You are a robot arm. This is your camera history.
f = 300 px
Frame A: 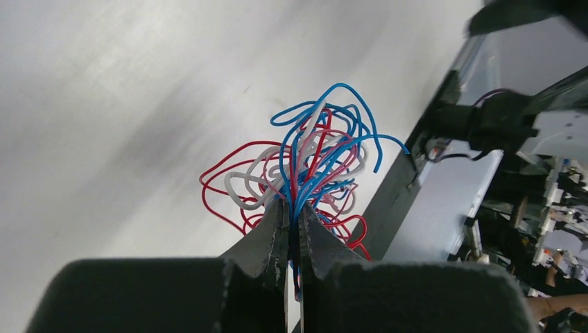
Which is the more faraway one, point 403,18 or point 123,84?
point 403,18
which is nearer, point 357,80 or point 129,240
point 129,240
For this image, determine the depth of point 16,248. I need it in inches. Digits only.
7.0
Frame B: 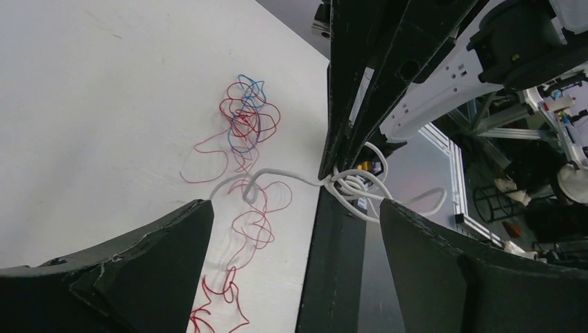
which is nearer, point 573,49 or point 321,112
point 573,49
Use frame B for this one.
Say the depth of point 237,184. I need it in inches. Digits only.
19.1
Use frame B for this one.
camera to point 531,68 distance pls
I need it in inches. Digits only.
13.7
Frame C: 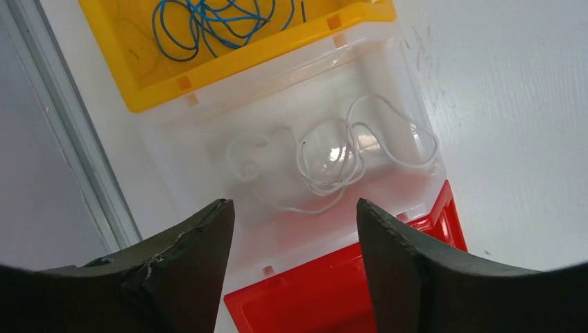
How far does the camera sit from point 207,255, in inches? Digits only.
4.2
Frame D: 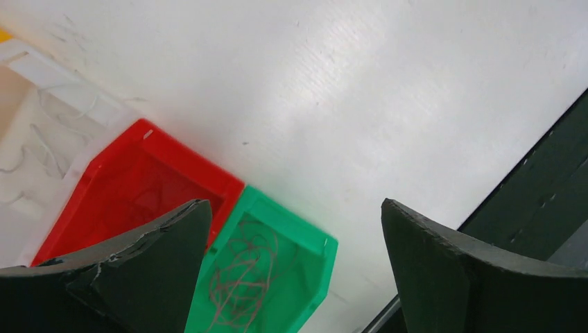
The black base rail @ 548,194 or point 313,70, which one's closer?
point 313,70
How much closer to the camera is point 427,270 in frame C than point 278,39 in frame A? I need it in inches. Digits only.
8.0
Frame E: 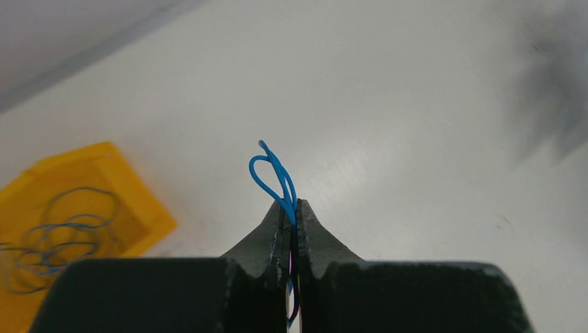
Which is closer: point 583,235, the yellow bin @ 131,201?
yellow bin @ 131,201
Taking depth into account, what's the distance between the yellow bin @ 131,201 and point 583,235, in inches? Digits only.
25.1
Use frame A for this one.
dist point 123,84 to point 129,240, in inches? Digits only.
4.5
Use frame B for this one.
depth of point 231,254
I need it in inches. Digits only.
17.3
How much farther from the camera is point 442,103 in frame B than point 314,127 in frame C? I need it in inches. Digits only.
7.9
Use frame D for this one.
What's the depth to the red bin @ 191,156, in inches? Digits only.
11.4
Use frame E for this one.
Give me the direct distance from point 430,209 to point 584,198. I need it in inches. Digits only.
10.4
